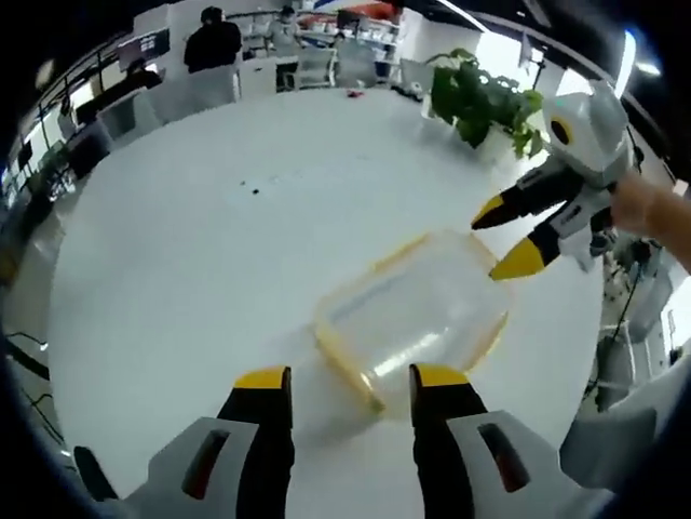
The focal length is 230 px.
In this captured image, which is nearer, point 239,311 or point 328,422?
point 328,422

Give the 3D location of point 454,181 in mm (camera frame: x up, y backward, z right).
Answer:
(161, -413, 208)

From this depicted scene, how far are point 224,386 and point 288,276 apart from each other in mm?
132

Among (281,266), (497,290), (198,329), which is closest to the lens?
(198,329)

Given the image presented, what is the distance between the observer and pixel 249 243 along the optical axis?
9.96 inches

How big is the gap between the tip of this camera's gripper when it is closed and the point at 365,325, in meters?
0.094

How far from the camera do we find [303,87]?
2134mm

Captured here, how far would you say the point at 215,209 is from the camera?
0.912 ft

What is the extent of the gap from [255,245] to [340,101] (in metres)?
0.664

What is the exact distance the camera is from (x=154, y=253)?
220 mm

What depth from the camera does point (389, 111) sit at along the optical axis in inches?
25.00

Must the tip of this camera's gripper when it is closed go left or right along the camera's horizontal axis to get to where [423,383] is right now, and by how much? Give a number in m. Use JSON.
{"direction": "right", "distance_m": 0.034}

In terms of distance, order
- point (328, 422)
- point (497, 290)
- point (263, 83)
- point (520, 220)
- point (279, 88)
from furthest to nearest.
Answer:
point (279, 88) → point (263, 83) → point (520, 220) → point (497, 290) → point (328, 422)

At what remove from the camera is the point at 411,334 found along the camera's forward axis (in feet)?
0.710

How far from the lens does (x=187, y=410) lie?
0.135 metres

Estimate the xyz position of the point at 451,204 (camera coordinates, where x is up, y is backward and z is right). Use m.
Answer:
(0.096, -0.361, 0.173)

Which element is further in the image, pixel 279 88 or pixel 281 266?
pixel 279 88

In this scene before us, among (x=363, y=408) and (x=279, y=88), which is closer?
(x=363, y=408)

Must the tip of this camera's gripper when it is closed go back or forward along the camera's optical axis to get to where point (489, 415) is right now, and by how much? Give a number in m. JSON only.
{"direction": "back", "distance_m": 0.071}

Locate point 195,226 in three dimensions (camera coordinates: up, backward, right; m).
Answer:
(0.046, -0.255, -0.209)

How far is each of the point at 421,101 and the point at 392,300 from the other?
997 mm

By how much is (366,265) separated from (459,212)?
208 mm

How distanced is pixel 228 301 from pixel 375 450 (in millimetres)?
201

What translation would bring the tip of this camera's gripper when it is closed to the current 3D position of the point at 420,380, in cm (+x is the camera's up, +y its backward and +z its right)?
(-0.2, 3.6, 3.3)

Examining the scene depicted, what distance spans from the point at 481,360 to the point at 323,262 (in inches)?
8.33

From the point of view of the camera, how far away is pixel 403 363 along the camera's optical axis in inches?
7.79

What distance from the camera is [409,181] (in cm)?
38.0
